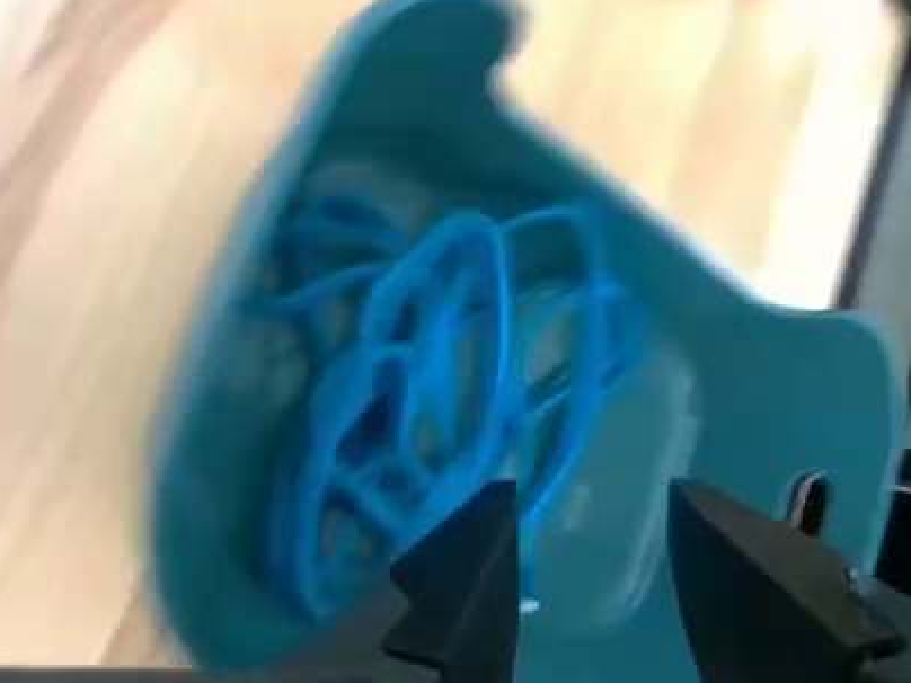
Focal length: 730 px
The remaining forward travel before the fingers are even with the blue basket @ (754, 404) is 87mm.
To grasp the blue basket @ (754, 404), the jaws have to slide right.
